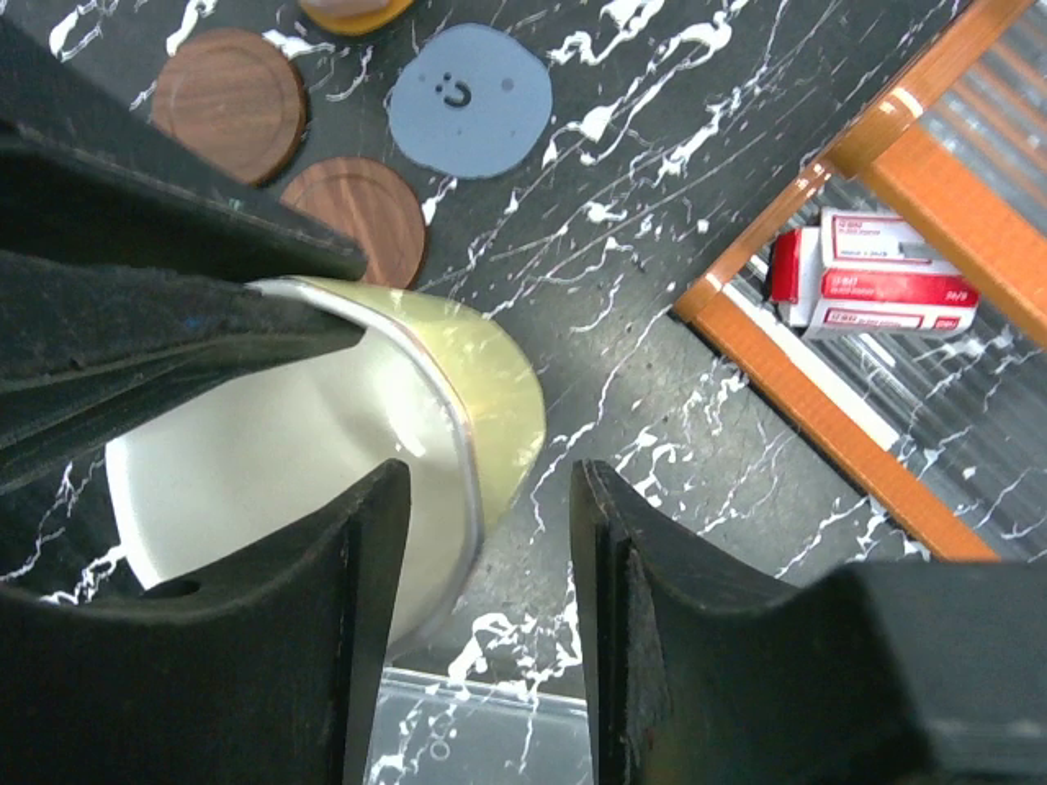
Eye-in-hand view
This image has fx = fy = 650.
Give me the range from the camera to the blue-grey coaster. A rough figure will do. 35 centimetres
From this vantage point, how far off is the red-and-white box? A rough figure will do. 30 centimetres
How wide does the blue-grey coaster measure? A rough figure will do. 8 centimetres
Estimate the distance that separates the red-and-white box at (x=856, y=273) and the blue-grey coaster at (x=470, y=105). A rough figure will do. 22 centimetres
